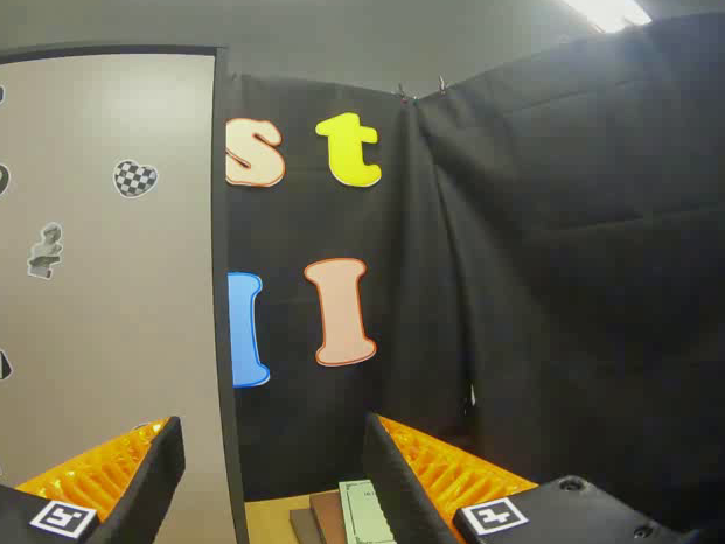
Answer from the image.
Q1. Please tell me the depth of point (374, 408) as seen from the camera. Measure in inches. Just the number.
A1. 44.9

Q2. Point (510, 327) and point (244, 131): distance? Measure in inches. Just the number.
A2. 40.9

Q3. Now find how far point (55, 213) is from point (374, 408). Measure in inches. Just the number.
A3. 43.0

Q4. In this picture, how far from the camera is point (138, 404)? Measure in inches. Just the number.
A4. 12.6

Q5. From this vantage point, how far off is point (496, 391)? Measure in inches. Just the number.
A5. 35.1

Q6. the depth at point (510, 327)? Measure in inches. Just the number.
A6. 35.4

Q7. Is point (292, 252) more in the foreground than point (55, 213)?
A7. No

